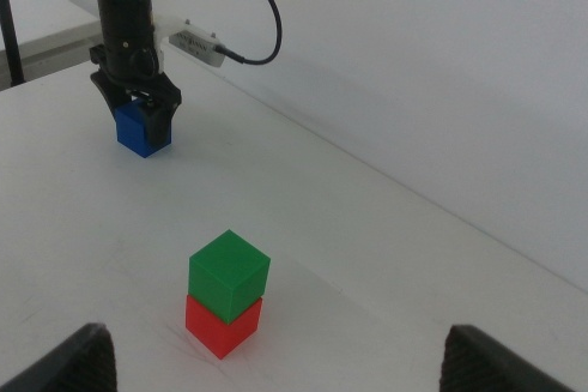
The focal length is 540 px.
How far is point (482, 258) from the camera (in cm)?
65.9
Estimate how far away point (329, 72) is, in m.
0.722
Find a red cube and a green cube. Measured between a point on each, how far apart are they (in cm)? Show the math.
Red cube: at (219, 335), depth ≈ 49.6 cm
Green cube: at (230, 264), depth ≈ 45.9 cm
Difference across the image ≈ 6.9 cm
Depth difference = 49.6 − 45.9 = 3.7 cm
Total distance = √(difference across the image² + depth difference²) = √(6.9² + 3.7²) = 7.8 cm
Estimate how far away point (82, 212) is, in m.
0.625
